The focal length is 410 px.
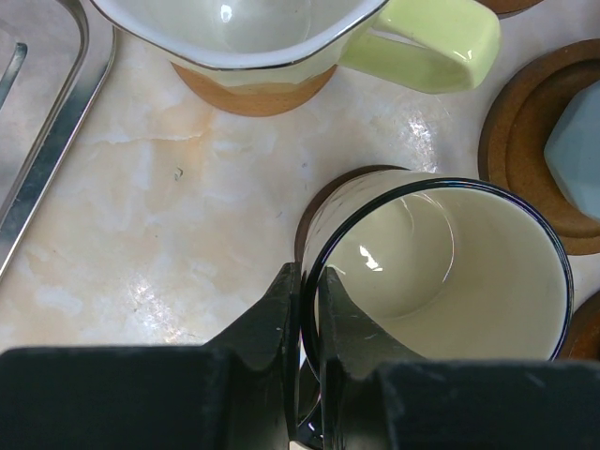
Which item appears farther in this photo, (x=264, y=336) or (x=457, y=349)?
(x=457, y=349)

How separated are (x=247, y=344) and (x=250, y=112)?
0.149m

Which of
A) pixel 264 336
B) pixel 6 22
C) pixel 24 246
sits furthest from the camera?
pixel 24 246

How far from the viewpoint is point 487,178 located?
0.209 metres

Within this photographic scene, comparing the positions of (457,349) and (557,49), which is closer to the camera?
(457,349)

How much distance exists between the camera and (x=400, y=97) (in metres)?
0.207

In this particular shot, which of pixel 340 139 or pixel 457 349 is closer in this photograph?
pixel 457 349

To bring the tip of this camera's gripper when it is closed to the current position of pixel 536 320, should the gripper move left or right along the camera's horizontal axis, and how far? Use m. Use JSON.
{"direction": "right", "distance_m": 0.082}

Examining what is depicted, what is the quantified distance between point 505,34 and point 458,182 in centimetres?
12.5

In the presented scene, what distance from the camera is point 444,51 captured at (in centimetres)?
10.3

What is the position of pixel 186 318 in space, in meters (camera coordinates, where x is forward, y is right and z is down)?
(0.227, -0.063, 0.052)

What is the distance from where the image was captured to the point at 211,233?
0.218 meters

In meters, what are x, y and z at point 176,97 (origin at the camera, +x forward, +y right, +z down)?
(0.204, -0.062, -0.064)

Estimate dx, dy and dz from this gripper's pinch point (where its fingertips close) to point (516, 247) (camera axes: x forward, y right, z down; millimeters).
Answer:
(2, 79, -11)

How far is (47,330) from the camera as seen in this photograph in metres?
0.226

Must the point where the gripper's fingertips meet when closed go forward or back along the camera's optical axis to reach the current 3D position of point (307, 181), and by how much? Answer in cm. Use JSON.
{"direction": "forward", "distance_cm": 6.5}

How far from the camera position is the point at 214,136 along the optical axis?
0.209 meters

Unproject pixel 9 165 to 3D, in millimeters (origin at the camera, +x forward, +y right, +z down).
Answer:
(207, -148, -30)

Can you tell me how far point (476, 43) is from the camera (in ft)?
0.335

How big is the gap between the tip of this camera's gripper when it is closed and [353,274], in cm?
7.1

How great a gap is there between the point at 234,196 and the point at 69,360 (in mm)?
184

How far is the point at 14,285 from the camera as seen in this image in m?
0.221

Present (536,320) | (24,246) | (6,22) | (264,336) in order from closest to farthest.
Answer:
1. (264,336)
2. (536,320)
3. (6,22)
4. (24,246)

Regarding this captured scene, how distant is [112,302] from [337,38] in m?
0.194

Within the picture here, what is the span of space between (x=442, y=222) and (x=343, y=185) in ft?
0.183

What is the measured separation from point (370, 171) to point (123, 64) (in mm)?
135

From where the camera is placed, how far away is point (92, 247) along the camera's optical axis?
218 millimetres
